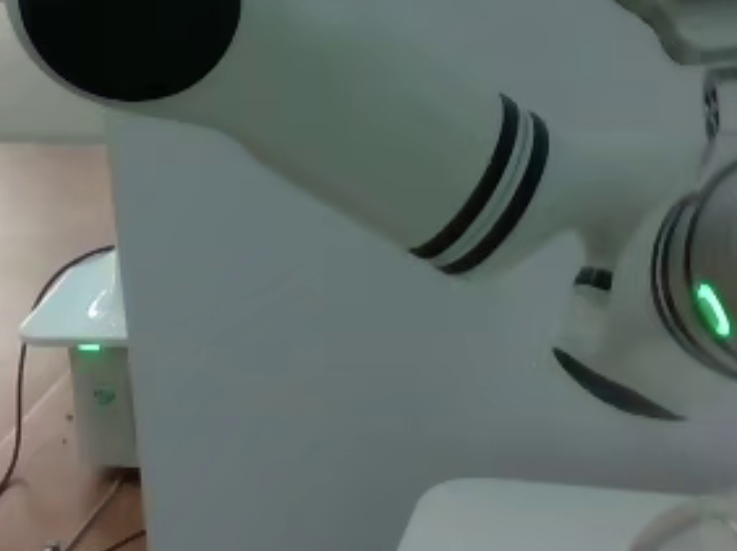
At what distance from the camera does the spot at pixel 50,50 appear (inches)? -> 16
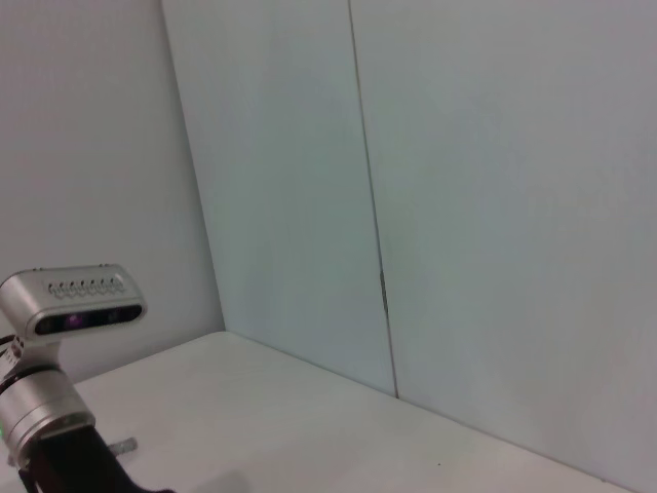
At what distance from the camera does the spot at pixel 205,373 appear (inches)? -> 33
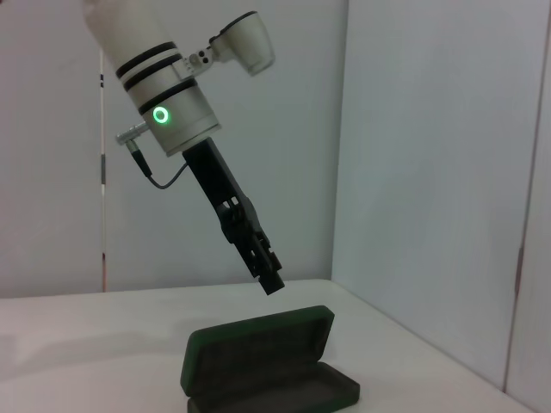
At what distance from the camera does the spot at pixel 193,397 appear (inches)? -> 19
